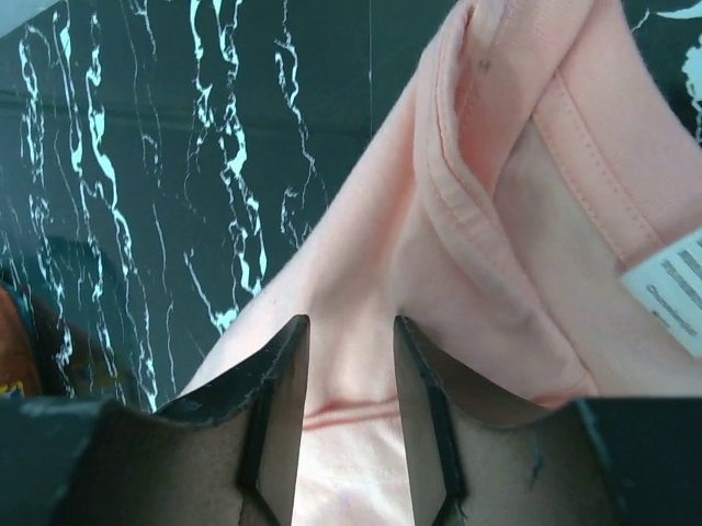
lateral gap from the gripper to the salmon-pink soft fabric t-shirt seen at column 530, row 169:
Right: 2 inches
L/R offset from the gripper to the white label:
Right: 3 inches
depth reading for the white label:
4 inches
